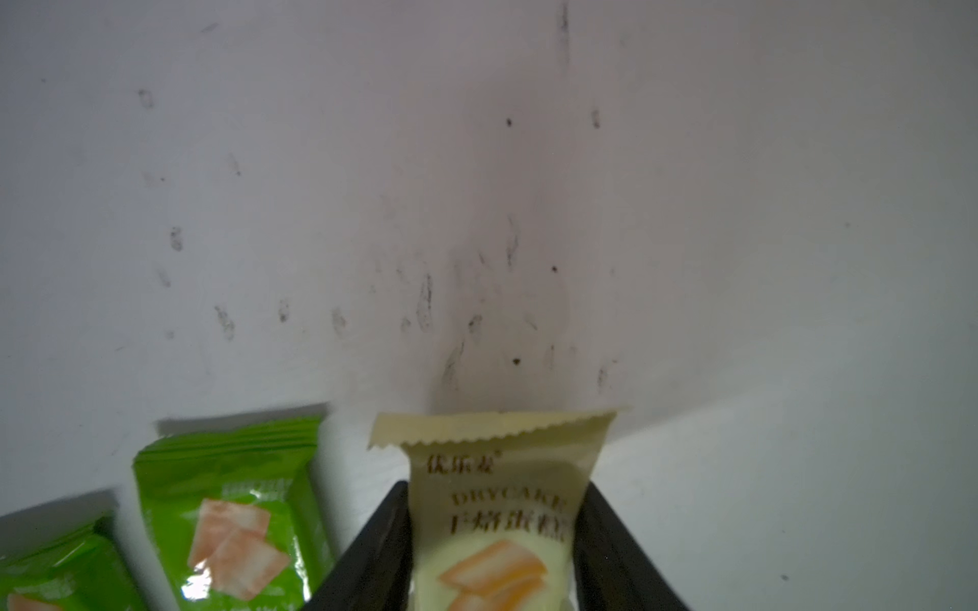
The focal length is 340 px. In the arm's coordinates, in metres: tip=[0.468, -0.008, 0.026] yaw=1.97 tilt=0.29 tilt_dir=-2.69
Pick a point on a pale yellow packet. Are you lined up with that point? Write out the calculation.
Pale yellow packet: pixel (500, 523)
Where the gripper would land: (491, 498)
Offset right in the picture ≈ 0.003 m
Offset up in the picture ≈ 0.005 m, after correcting for the viewing angle (in raw pixels, the point is below the landing spot)
Picture right, in the arm's axes = (cos(yaw), sin(yaw)) = (cos(1.97), sin(1.97)) = (-0.389, 0.921)
Picture up, in the arm's axes = (-sin(yaw), cos(yaw)) = (-0.921, -0.389)
Move = offset right × picture right + offset up × picture up = 0.003 × (-0.389, 0.921) + 0.005 × (-0.921, -0.389) = (-0.006, 0.001) m
Goal = tip + move = (0.468, -0.008) + (-0.006, 0.001) = (0.462, -0.007) m
Length of the move = √((-0.006)² + 0.001²) = 0.006 m
Lined up (within 0.02 m)? 0.006 < 0.02, so yes
